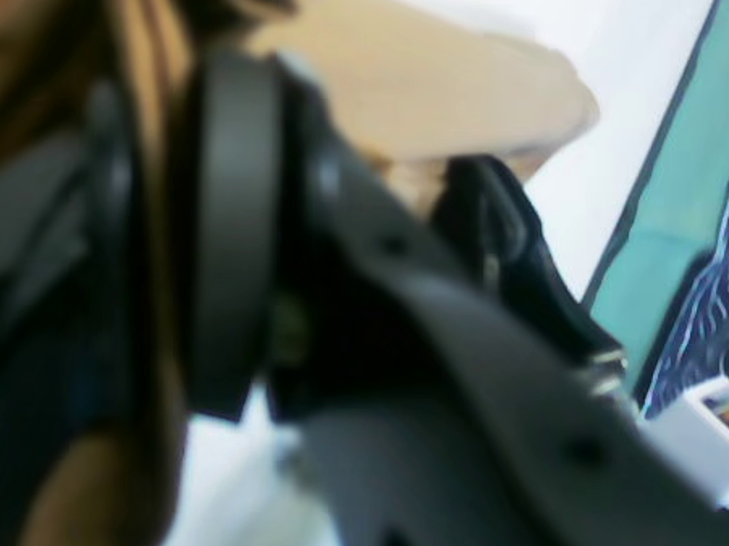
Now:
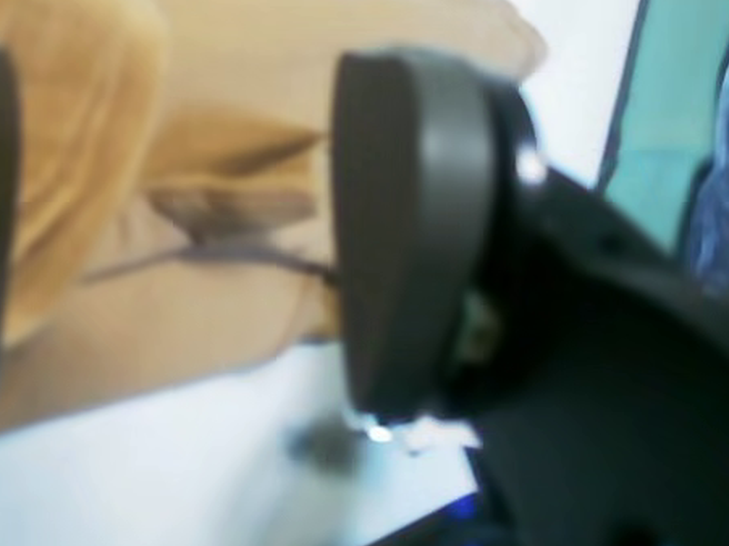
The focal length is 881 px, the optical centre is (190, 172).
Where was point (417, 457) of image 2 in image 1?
hidden
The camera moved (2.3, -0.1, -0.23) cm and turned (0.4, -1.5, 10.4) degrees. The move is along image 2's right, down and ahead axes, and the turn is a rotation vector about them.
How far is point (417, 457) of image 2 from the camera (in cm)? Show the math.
In image 1: hidden, so can't triangulate
Estimated depth ≈ 39.7 cm
